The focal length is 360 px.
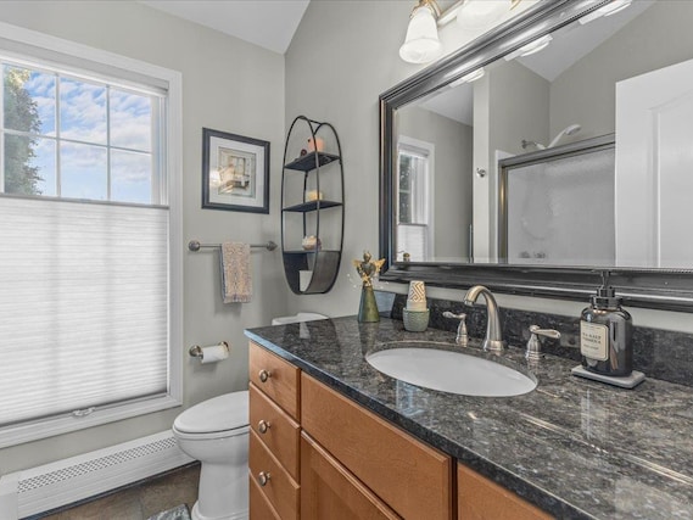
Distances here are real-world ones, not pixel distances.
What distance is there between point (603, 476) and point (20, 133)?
2396 millimetres

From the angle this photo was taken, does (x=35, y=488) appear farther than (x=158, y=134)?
No

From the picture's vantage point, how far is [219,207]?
7.07 ft

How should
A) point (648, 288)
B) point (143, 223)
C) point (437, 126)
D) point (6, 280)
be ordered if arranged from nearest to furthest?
point (648, 288), point (437, 126), point (6, 280), point (143, 223)

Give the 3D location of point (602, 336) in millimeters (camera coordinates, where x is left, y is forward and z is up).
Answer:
(-529, 754, -159)

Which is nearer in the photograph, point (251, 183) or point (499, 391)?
point (499, 391)

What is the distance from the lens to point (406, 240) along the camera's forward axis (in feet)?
4.89

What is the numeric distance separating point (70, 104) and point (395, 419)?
7.16ft

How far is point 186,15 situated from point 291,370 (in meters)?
2.14

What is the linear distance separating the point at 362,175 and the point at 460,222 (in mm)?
649

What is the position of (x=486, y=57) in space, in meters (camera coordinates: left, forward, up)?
(-0.45, 1.17, 0.66)

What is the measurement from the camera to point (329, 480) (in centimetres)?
83

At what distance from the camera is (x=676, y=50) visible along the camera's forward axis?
2.64 feet

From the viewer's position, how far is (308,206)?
1.96 metres

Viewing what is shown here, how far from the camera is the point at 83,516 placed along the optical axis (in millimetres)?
1618

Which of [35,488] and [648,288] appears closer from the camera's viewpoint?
[648,288]

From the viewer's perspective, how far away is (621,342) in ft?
2.44

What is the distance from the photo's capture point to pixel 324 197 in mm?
1996

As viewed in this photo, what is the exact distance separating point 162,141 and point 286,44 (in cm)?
105

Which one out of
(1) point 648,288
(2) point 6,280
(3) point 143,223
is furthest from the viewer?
(3) point 143,223

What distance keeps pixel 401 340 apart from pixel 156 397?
1573 mm

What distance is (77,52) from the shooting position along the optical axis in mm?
1752

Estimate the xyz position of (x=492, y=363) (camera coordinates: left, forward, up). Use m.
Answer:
(-0.39, 0.96, -0.27)
